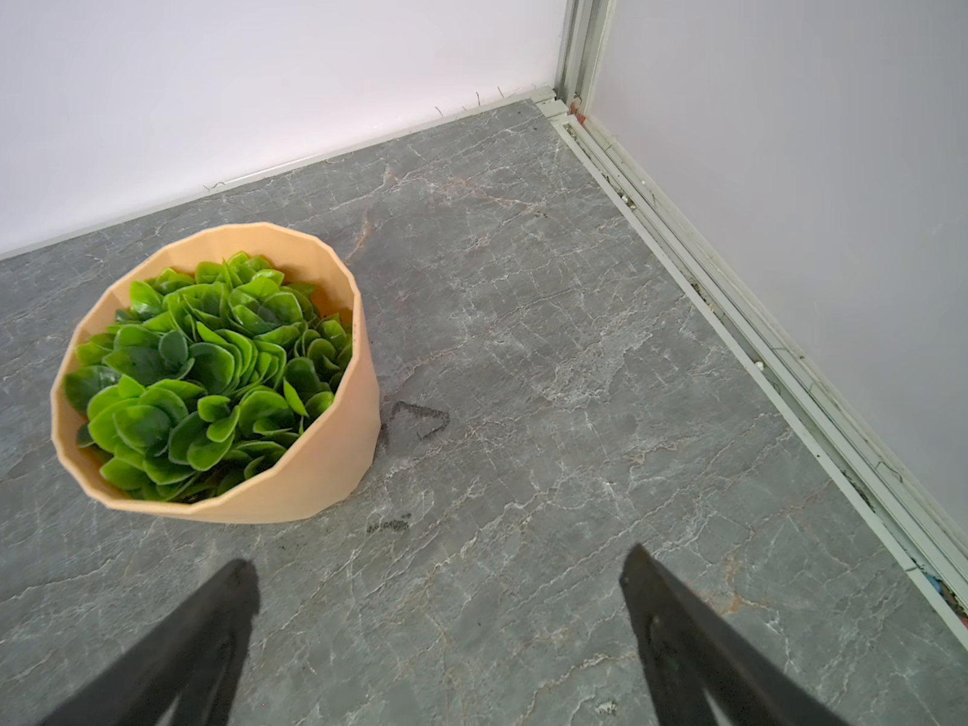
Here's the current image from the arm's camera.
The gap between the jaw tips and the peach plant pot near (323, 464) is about 10.2 centimeters.
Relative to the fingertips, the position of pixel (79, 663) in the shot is lower.
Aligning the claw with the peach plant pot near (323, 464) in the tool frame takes 5.1 centimeters left and 3.7 centimeters down.
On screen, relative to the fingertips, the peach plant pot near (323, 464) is higher.
